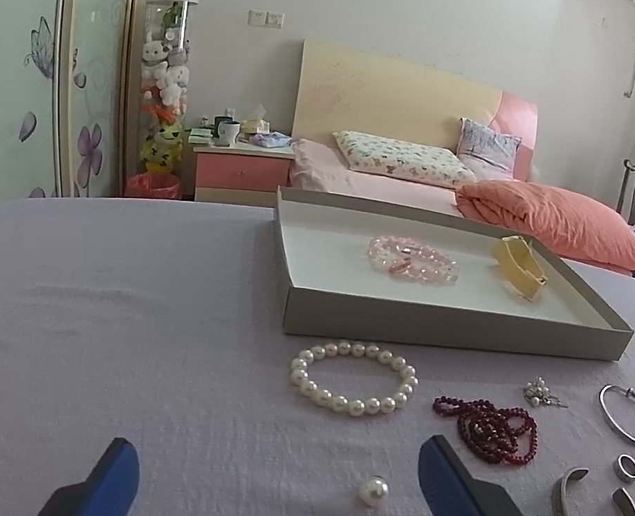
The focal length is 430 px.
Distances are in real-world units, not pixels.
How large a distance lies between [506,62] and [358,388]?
265.0 cm

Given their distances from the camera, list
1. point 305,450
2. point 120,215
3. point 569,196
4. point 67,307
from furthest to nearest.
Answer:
point 569,196 → point 120,215 → point 67,307 → point 305,450

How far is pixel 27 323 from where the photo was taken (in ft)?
0.77

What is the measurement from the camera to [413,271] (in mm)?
383

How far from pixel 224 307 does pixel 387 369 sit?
0.382ft

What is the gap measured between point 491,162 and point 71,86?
2096 mm

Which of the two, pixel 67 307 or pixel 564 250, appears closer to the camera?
pixel 67 307

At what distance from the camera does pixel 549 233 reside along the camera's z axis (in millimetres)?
1275

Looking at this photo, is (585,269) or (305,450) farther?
(585,269)

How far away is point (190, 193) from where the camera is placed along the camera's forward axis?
2.08m

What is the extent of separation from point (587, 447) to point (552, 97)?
2.83 metres

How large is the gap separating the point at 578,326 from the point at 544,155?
8.953 ft

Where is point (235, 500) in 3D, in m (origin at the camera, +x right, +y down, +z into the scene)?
(-0.034, 0.103, 0.160)

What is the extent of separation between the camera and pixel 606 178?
2.72 meters

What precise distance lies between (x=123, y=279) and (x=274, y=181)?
175.3 cm

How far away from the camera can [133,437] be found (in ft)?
0.58

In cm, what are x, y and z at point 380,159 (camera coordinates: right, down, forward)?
(28.3, -44.9, 188.7)

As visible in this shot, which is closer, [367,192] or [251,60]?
[367,192]

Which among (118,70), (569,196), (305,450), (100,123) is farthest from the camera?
(118,70)

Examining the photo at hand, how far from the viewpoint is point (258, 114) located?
2.10m

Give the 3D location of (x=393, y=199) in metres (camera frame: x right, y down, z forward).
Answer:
(0.293, -0.230, 1.638)

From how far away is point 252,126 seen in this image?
2045 millimetres

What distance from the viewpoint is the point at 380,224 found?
457 mm
